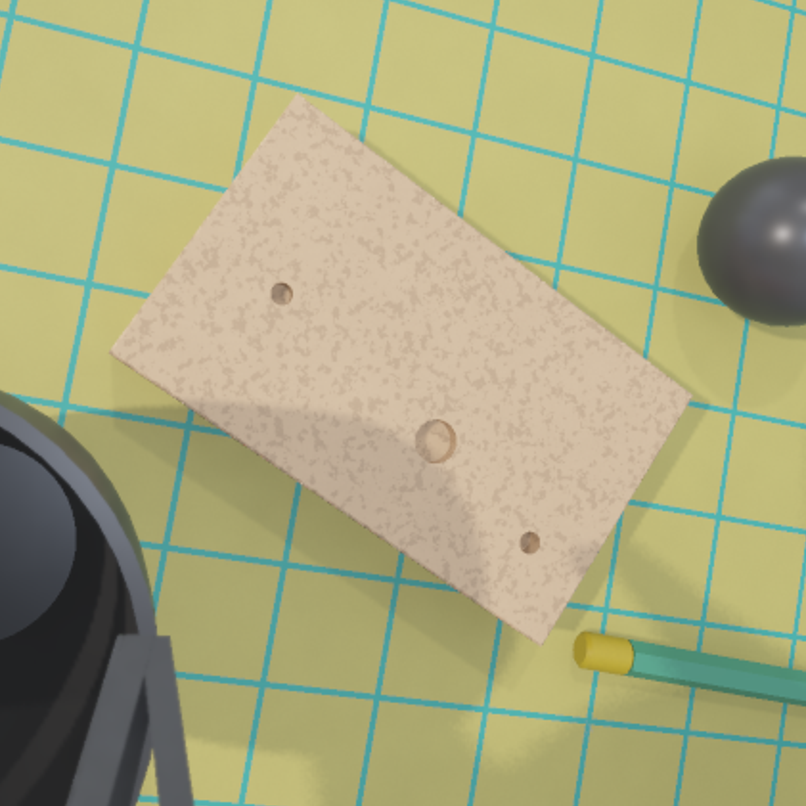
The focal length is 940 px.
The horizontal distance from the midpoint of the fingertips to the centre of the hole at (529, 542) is 12 centimeters.
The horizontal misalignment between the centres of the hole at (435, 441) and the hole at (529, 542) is 3 centimeters.
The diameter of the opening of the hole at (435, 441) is 1 centimeter.
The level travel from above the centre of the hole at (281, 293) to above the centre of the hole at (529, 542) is 8 centimeters.
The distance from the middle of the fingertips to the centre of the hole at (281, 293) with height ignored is 8 centimeters.
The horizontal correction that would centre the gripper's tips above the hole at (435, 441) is 10 centimeters.
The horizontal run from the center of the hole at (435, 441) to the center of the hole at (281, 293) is 5 centimeters.
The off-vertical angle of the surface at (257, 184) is 90°.
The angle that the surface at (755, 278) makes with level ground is 65°.
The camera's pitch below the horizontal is 74°.
